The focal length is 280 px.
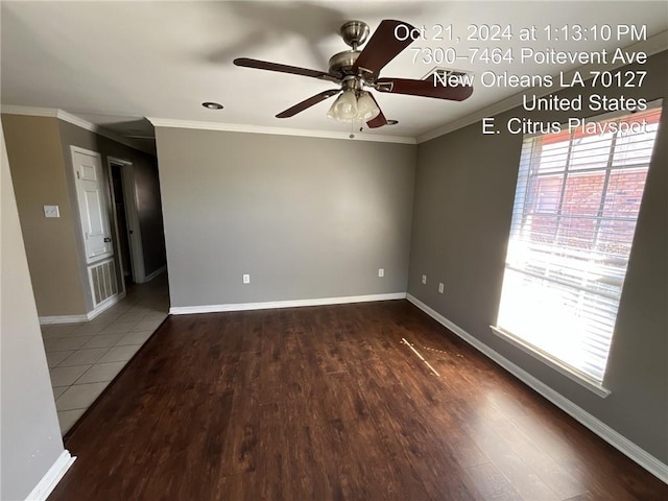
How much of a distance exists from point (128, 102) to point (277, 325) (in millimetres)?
2617

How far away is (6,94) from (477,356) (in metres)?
4.73

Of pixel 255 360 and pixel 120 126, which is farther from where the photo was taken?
pixel 120 126

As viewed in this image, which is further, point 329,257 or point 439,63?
point 329,257

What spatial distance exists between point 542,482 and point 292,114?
259cm

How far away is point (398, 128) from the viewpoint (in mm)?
3359

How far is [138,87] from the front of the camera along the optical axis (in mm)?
2158

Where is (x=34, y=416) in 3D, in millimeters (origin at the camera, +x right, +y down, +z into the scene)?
(-1427, 795, 1322)

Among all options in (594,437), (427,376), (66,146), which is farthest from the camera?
(66,146)

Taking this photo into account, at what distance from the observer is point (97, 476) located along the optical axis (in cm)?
146

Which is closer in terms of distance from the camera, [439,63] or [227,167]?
[439,63]

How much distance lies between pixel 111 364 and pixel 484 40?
3.60 m

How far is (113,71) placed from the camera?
1891 millimetres

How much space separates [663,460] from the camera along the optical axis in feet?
4.85

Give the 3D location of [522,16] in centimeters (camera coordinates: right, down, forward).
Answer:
(90, -112, 132)

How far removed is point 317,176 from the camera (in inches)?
141

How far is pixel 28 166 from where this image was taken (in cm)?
282

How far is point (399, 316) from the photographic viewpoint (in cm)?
355

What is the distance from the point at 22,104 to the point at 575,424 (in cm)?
526

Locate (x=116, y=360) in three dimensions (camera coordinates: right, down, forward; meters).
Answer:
(-1.94, 0.98, 2.47)

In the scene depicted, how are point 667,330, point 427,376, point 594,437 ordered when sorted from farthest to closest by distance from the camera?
1. point 427,376
2. point 594,437
3. point 667,330

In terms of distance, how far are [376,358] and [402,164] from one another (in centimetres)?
259

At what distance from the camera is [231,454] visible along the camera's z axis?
5.26 feet
